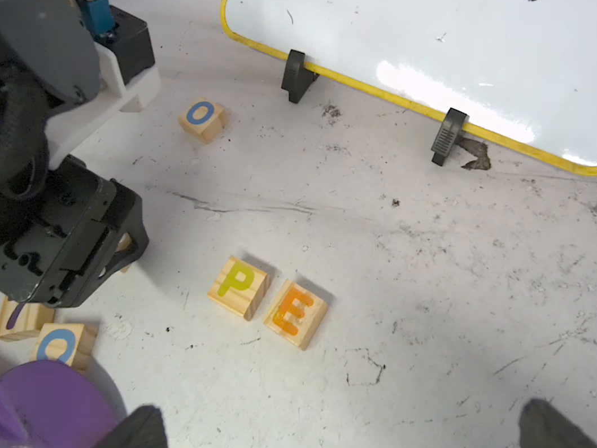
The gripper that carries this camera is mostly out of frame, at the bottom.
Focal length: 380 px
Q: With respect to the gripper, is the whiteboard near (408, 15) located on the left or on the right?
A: right
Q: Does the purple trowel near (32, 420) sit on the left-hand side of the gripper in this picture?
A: yes
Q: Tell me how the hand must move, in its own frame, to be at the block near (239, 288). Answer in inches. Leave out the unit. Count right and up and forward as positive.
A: -2.5, -2.6, 5.3
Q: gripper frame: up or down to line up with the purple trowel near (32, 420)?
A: down
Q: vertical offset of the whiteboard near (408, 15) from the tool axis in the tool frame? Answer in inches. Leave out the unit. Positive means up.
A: 3.2
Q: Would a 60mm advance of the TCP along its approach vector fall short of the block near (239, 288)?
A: yes
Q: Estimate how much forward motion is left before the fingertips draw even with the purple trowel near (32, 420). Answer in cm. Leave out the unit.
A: 7.8
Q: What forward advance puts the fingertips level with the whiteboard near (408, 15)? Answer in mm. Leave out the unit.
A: 248
